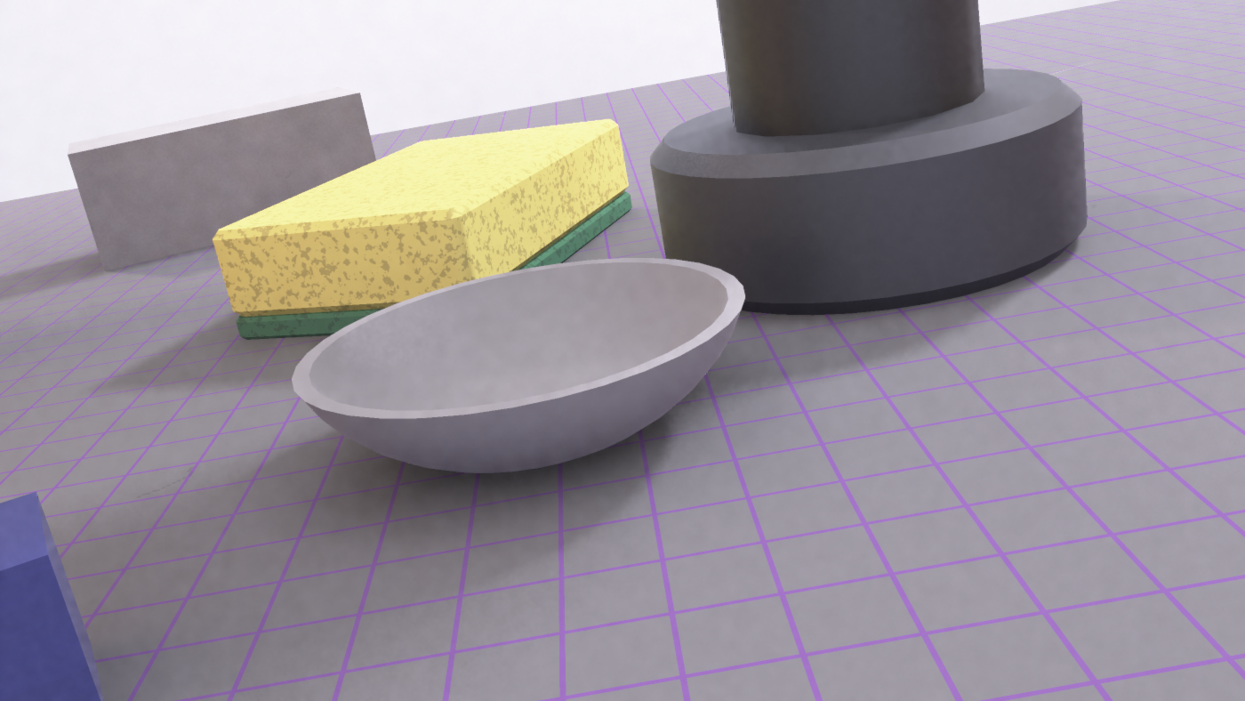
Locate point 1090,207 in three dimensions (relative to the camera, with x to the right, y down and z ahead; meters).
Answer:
(0.115, -0.035, 0.300)

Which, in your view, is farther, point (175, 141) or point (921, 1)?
point (175, 141)

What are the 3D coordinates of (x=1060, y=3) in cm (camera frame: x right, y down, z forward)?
(116.3, -92.2, 324.6)

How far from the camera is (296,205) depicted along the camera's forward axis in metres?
0.326

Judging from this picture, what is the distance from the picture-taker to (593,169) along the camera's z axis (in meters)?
0.357

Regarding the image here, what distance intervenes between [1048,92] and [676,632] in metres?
0.165

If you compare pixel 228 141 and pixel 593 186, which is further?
pixel 228 141

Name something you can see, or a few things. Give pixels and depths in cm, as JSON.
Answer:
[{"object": "block", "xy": [212, 171], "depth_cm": 44.5}, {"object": "bowl", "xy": [523, 358], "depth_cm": 24.7}]

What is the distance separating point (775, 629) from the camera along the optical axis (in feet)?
0.489

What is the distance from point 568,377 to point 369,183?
0.129 metres

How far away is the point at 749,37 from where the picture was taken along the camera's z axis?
0.865 feet

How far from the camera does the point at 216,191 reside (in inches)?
17.62

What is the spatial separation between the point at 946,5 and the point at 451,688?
0.179 m

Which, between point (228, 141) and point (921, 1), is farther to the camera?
point (228, 141)

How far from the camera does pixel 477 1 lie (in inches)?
120.93

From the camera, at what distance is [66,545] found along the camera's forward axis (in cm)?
21.1

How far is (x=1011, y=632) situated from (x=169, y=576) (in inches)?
5.00

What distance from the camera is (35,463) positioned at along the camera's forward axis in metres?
0.254
